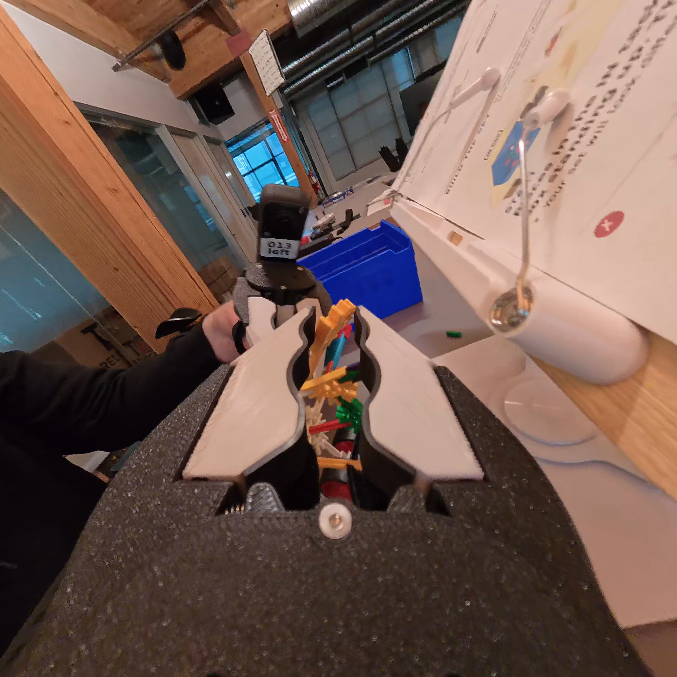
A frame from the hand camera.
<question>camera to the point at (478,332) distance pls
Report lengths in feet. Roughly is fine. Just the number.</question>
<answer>1</answer>
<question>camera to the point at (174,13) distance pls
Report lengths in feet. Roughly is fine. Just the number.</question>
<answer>11</answer>
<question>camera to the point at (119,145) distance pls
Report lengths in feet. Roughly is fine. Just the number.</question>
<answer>11</answer>
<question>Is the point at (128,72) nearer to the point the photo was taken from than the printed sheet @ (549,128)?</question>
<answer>No</answer>
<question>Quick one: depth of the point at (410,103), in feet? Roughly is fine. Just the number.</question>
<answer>15</answer>
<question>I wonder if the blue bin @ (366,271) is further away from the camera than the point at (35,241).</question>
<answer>No</answer>
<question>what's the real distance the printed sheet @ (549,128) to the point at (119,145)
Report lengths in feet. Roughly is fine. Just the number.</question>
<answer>15</answer>
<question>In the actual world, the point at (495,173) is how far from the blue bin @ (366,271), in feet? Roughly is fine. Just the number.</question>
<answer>1</answer>
